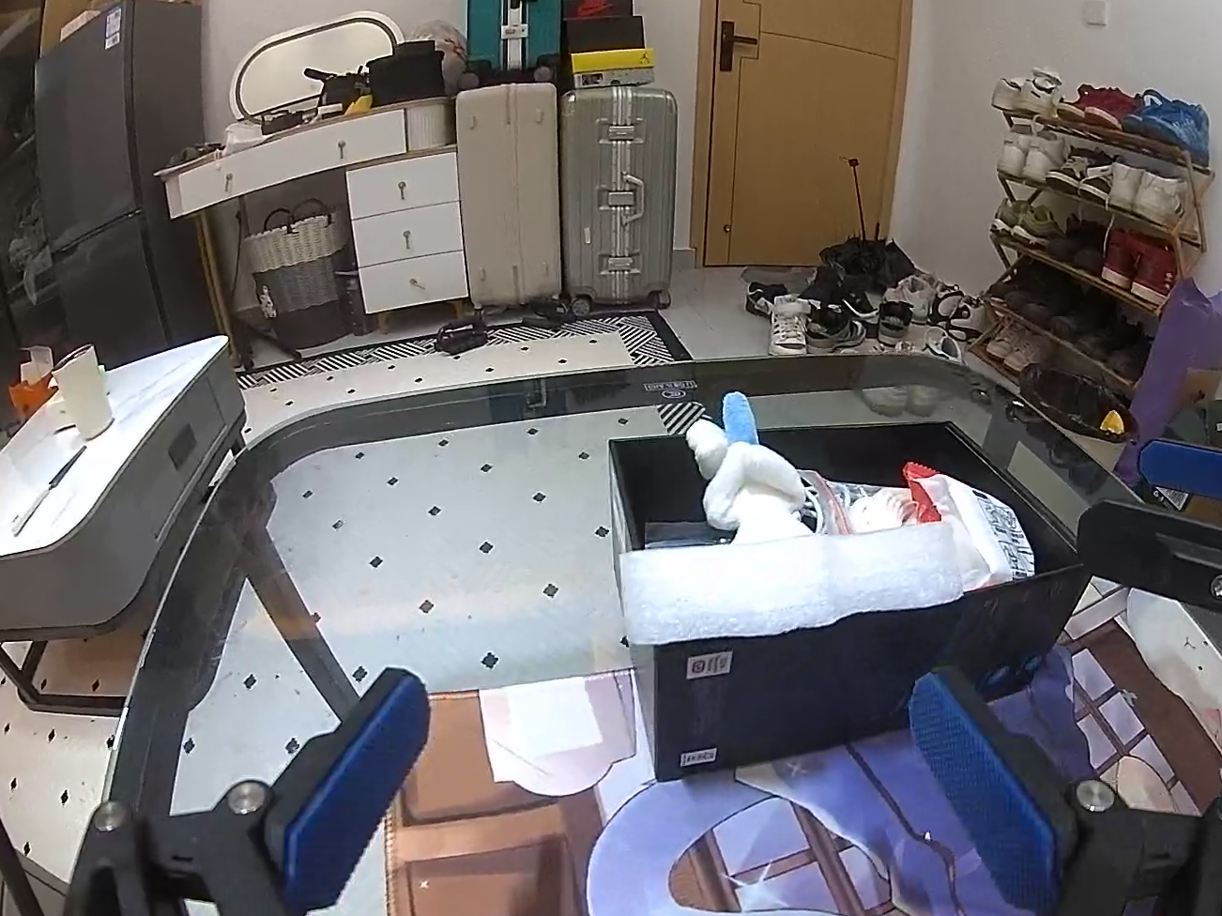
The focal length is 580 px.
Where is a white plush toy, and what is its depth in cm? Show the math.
Pixel: (756, 493)
Opposite edges: (708, 480), (786, 460)
Size in pixels = √((786 − 708)² + (480 − 460)²) = 81 px
Physical size ≈ 2.9 cm
Depth = focal length × physical size ÷ size in pixels = 580 × 2.9 ÷ 81 = 20.8 cm
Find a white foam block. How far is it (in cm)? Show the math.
Pixel: (760, 590)
Opposite edges: (787, 540), (795, 629)
Size in pixels = √((795 − 787)² + (629 − 540)²) = 89 px
Physical size ≈ 2.2 cm
Depth = focal length × physical size ÷ size in pixels = 580 × 2.2 ÷ 89 = 14.3 cm
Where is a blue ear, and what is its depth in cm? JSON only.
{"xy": [740, 425], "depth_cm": 23.1}
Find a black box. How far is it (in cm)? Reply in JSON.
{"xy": [724, 704], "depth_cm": 16.9}
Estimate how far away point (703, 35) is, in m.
1.613
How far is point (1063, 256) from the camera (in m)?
1.238
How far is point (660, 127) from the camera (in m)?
1.415
